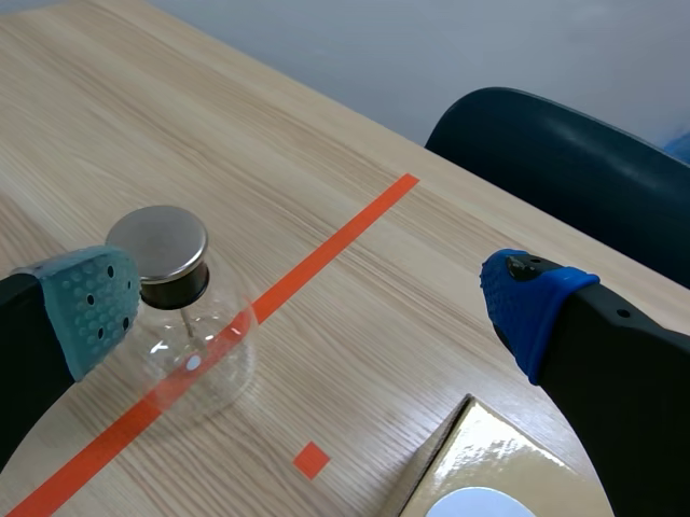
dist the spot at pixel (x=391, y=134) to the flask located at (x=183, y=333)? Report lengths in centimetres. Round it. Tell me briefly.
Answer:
The distance is about 42 centimetres.
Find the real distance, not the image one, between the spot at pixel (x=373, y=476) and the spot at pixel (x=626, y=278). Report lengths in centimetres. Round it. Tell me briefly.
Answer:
Somewhere around 36 centimetres.
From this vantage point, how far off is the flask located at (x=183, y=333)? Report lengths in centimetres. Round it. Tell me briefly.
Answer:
Close to 25 centimetres.
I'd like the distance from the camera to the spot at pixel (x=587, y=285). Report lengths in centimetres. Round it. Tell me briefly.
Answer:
Roughly 8 centimetres from the viewpoint.
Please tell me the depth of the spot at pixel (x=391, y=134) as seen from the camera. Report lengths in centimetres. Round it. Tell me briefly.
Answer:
I'd say 57 centimetres.
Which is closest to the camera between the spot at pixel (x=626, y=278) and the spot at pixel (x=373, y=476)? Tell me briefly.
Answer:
The spot at pixel (x=373, y=476) is nearer the lens.
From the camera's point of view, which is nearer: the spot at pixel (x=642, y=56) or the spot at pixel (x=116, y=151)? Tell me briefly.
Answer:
The spot at pixel (x=116, y=151).
